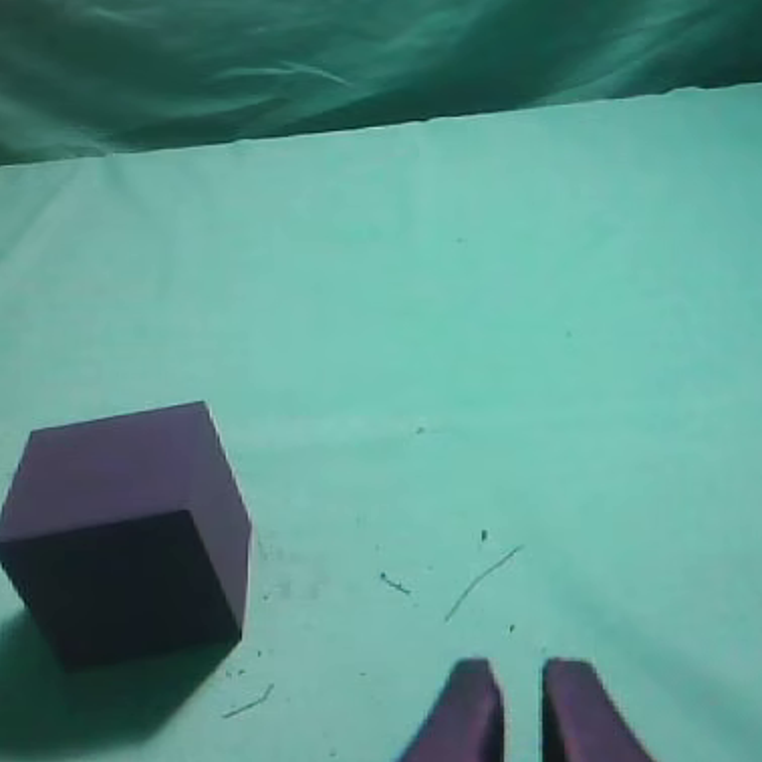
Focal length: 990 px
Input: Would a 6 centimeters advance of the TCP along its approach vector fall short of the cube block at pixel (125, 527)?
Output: yes
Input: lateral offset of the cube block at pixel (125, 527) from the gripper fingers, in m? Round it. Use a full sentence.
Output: Laterally, the cube block at pixel (125, 527) lies away from the gripper tips by 0.10 meters to the left.
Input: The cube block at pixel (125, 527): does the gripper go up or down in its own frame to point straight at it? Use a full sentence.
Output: For pointing at the cube block at pixel (125, 527), the required vertical shift in the gripper's frame is down.
